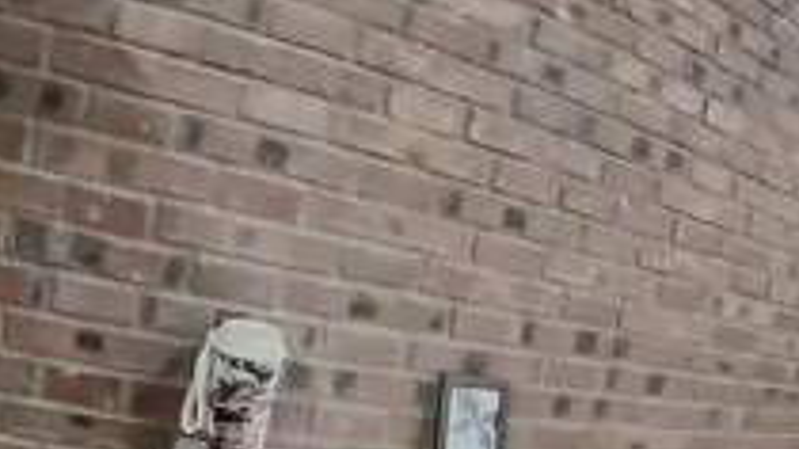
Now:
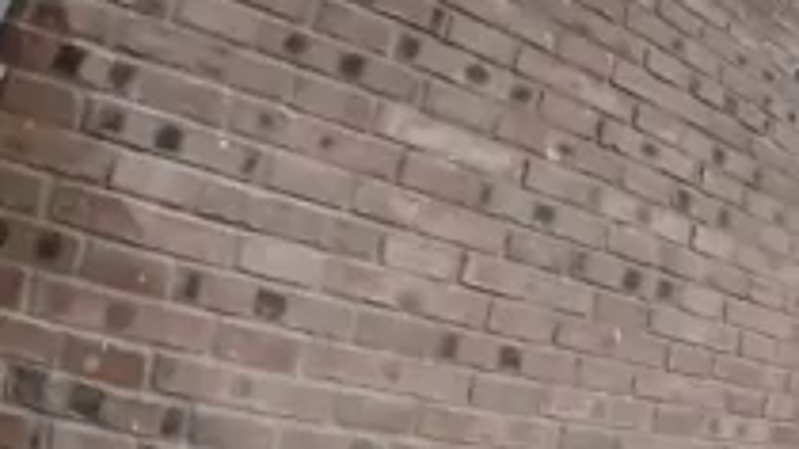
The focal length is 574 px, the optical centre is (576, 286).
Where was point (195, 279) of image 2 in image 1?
[198, 127]
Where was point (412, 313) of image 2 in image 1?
[417, 168]
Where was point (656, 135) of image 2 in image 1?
[671, 3]
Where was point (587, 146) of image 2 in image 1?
[600, 9]
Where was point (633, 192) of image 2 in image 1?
[646, 59]
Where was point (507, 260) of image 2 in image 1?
[514, 119]
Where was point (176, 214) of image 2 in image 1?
[179, 63]
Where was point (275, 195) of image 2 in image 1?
[279, 44]
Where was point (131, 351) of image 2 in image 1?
[133, 201]
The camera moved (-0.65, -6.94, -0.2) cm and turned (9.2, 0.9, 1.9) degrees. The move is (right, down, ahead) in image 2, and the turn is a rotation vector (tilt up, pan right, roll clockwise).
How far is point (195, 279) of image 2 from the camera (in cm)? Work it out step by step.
Same point in image 1: (198, 127)
Lens distortion: too large to triangulate
Estimated depth ≈ 63.6 cm
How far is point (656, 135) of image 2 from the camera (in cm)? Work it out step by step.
Same point in image 1: (671, 3)
Lens distortion: too large to triangulate
Estimated depth ≈ 100.2 cm
